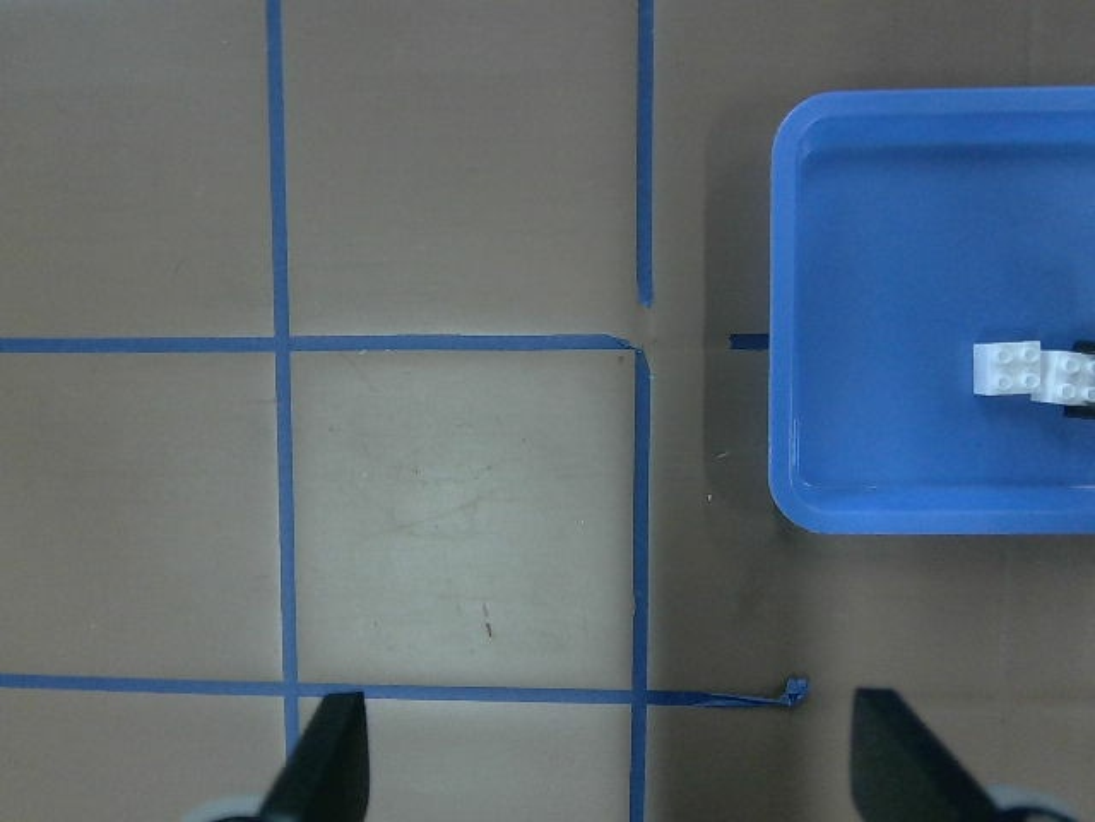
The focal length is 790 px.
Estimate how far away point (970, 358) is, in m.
0.509
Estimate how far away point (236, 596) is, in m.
0.553
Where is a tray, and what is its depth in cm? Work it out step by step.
Location: (789, 341)
Edge pixels: (931, 89), (931, 533)
Apparent size = 533 − 89 = 444 px
True size ≈ 26.6 cm
Depth = focal length × true size / apparent size = 790 × 26.6 / 444 = 47.3 cm
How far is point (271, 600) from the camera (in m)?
0.552
